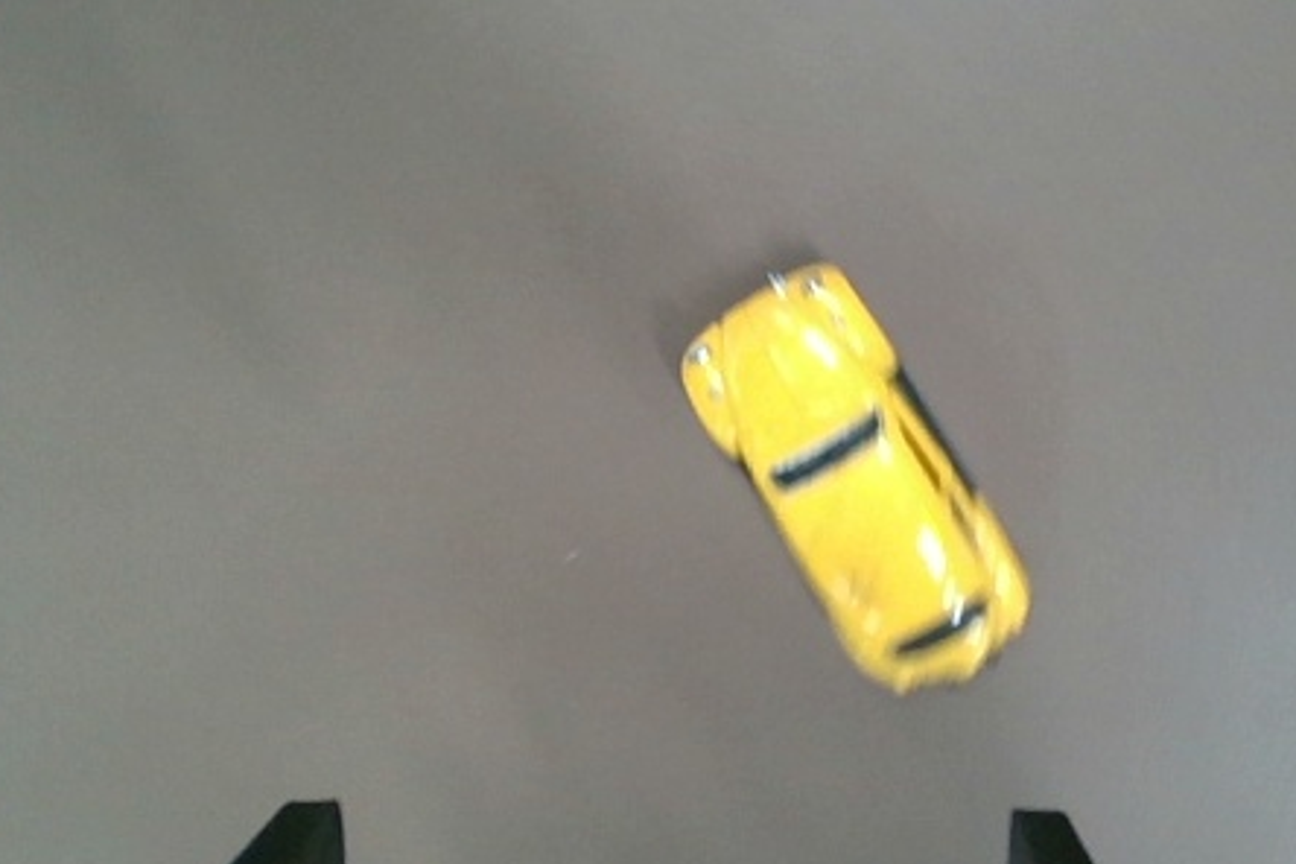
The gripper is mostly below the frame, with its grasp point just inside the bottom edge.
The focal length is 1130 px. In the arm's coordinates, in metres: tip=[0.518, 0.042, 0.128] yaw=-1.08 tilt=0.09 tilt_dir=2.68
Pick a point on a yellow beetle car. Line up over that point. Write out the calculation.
Yellow beetle car: pixel (856, 486)
Spot straight below the gripper: (749, 570)
Gap right in the image ≈ 0.027 m
Gap up in the image ≈ 0.030 m
Image right, in the arm's axes = (cos(yaw), sin(yaw)) = (cos(-1.08), sin(-1.08)) = (0.471, -0.882)
Image up, in the arm's axes = (-sin(yaw), cos(yaw)) = (0.882, 0.471)
Move = gap right · image right + gap up · image up = 0.027 · (0.471, -0.882) + 0.030 · (0.882, 0.471) = (0.039, -0.010) m
New position = tip + move = (0.518, 0.042) + (0.039, -0.010) = (0.557, 0.032) m
Length of the move = √(0.039² + (-0.010)²) = 0.040 m
Lined up already (within 0.02 m)? 0.040 ≥ 0.02, so no
